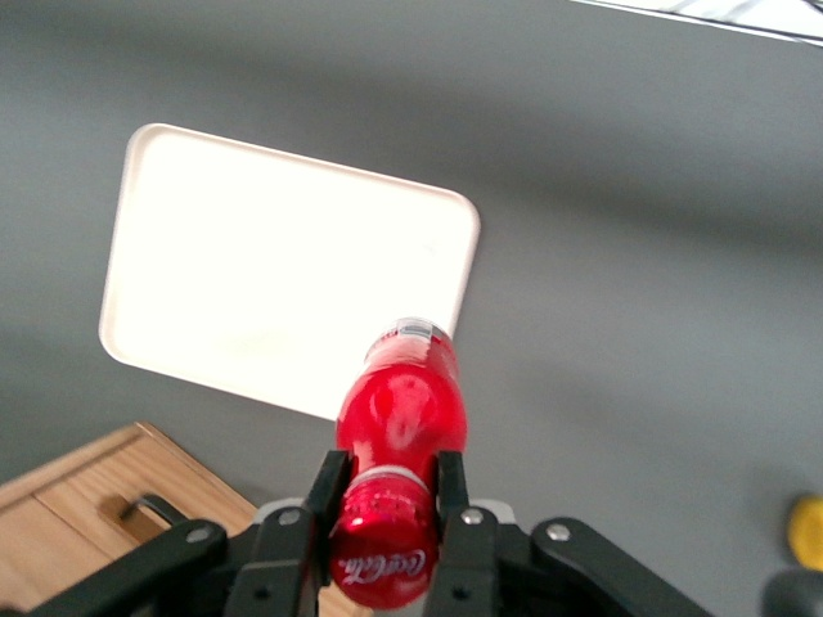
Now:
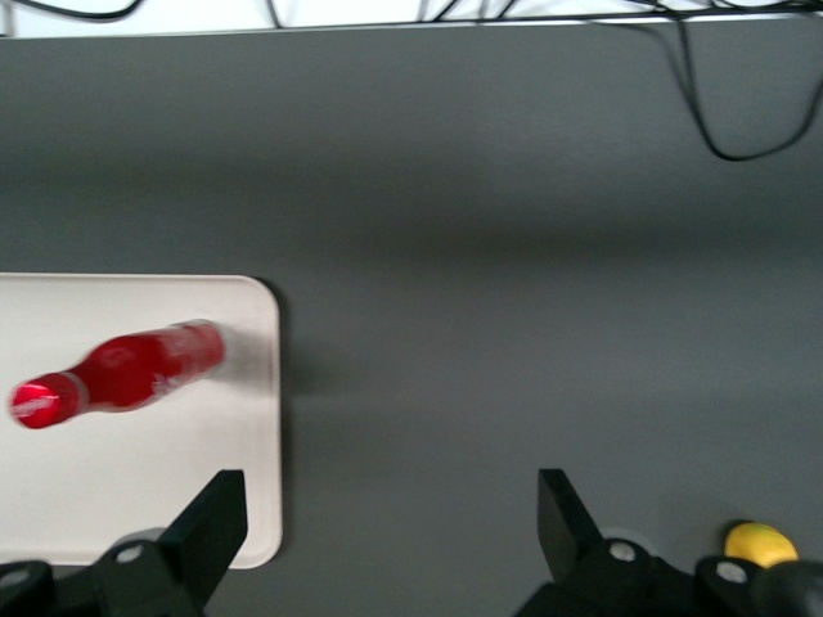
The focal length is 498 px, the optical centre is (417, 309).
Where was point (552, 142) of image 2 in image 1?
[752, 145]
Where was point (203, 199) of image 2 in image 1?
[443, 127]
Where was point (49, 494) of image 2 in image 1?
[249, 343]
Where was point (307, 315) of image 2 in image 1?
[505, 244]
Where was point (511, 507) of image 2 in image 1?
[632, 445]
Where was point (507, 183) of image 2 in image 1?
[704, 171]
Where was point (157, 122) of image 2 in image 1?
[420, 53]
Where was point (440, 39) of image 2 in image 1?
[680, 35]
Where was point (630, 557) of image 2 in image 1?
on the gripper
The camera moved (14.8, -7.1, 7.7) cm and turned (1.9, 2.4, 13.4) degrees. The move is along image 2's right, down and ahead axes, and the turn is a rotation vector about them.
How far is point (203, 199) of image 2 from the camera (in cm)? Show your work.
In image 1: (443, 127)
Lens distortion: small
With the camera's turn undone = (443, 127) rotated by (-1.9, -2.4, -13.4) degrees = (382, 147)
Parallax in x = 382 - 203 = 179 px
Pixels from centre = 382 - 417 = -35 px
Depth = (focal length * move right - pixels from centre * move ahead) / parallax = (498 * 14.8 - (-35) * 7.7) / 179 = (7370.4 - (-269.5)) / 179 = 7639.9 / 179 = 42.7 cm
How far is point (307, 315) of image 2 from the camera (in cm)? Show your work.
In image 1: (505, 244)
Lens distortion: small
With the camera's turn undone = (505, 244) rotated by (-1.9, -2.4, -13.4) degrees = (468, 245)
Parallax in x = 468 - 307 = 161 px
Pixels from centre = 468 - 417 = 51 px
Depth = (focal length * move right - pixels from centre * move ahead) / parallax = (498 * 14.8 - 51 * 7.7) / 161 = (7370.4 - 392.7) / 161 = 6977.7 / 161 = 43.3 cm
